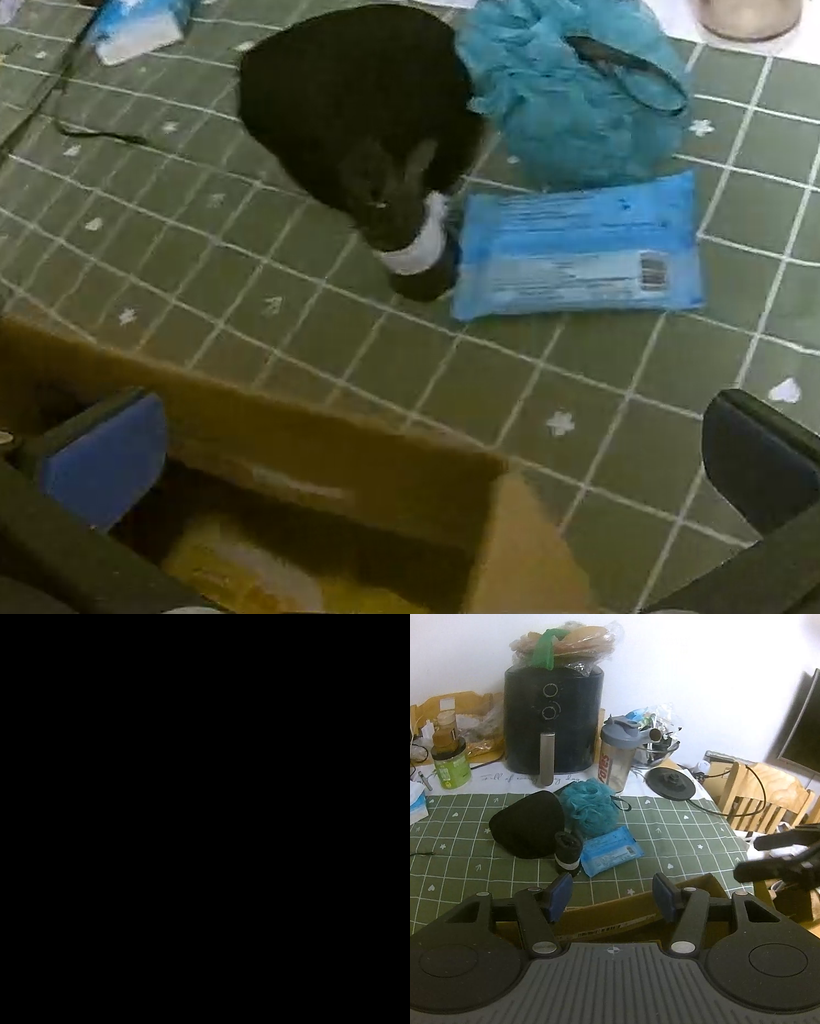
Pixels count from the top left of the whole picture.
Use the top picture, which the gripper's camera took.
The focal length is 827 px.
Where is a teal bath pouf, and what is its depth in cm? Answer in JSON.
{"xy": [576, 83], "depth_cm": 38.1}
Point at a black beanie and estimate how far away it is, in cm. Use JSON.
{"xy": [356, 93], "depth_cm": 42.3}
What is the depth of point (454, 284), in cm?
42.9
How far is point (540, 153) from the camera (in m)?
0.411
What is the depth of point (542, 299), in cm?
39.2
